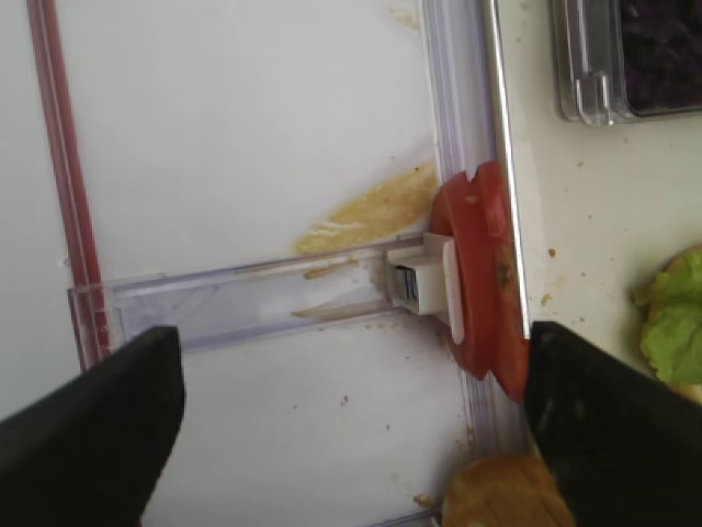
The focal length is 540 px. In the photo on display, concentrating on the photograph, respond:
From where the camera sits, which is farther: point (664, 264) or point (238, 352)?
point (664, 264)

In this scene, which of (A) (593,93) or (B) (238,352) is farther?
(B) (238,352)

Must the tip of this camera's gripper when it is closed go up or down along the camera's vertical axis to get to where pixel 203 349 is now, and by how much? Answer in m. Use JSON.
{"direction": "down", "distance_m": 0.022}

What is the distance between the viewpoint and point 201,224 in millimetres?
235

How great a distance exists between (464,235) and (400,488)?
135 millimetres

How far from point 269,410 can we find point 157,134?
132mm

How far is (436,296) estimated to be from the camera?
0.690 ft

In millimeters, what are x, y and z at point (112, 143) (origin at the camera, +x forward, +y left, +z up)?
(227, 101, 39)

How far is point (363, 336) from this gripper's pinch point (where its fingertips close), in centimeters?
13.3

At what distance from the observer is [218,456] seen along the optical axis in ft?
0.801

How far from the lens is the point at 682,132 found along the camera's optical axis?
0.275 m

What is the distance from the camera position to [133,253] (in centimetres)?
23.1

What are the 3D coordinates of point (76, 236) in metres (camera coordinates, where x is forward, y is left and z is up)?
(0.226, 0.115, 0.000)

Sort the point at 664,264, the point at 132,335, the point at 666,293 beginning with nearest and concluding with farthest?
1. the point at 132,335
2. the point at 666,293
3. the point at 664,264

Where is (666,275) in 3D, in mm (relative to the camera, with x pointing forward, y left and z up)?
(256, -148, -18)

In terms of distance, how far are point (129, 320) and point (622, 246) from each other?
23.8cm

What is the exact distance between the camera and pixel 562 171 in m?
0.264

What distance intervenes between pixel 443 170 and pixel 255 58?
0.100 m

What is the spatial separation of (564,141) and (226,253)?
6.69 inches

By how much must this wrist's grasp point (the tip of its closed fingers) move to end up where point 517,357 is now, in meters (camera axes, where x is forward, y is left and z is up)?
(0.077, -0.059, -0.016)

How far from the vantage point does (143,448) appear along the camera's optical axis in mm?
100

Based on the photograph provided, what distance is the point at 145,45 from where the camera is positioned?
0.745ft

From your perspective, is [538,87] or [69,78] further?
[538,87]

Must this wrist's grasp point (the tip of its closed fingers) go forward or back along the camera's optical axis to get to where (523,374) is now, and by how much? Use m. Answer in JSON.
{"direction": "forward", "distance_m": 0.076}

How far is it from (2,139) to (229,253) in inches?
3.95

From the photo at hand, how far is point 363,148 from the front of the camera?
247 mm

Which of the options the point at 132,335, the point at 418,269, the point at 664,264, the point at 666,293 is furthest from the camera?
the point at 664,264
